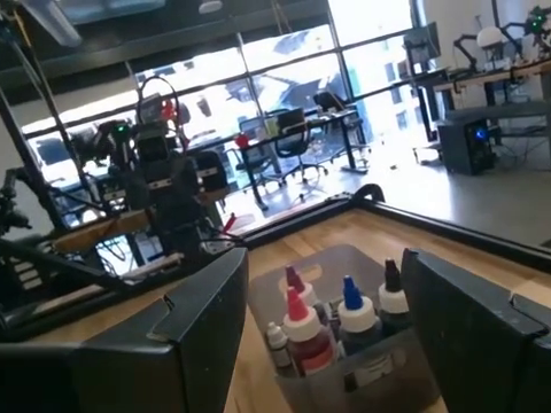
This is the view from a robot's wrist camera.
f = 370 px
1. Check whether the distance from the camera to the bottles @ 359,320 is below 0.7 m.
Yes.
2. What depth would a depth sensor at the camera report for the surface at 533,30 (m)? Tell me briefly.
It's about 2.74 m away.
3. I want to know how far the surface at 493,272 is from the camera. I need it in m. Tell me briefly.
It's roughly 0.43 m from the lens.
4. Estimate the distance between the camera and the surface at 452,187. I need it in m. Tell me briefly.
Around 2.94 m.
